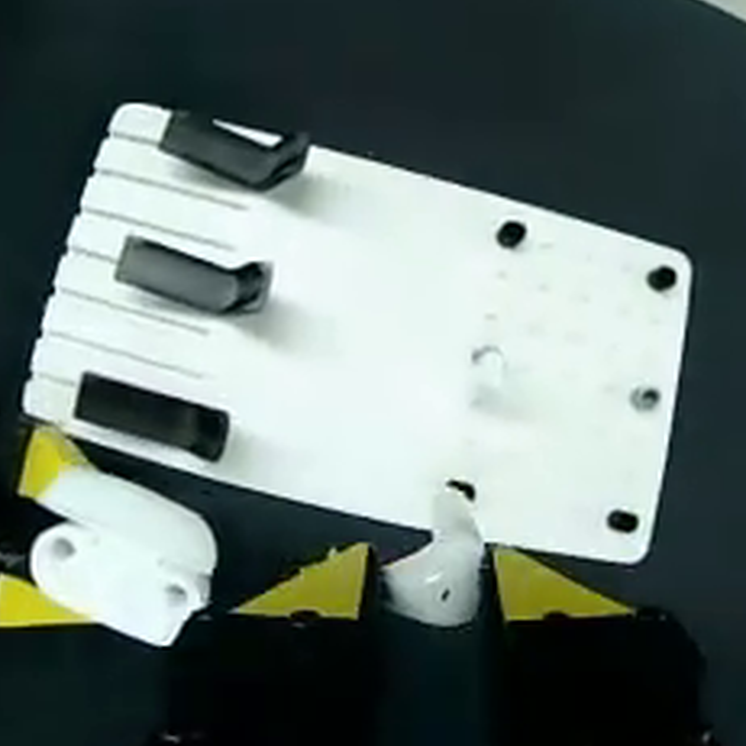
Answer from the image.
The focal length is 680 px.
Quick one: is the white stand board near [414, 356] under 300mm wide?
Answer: yes
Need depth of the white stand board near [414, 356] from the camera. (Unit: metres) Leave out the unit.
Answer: 0.301
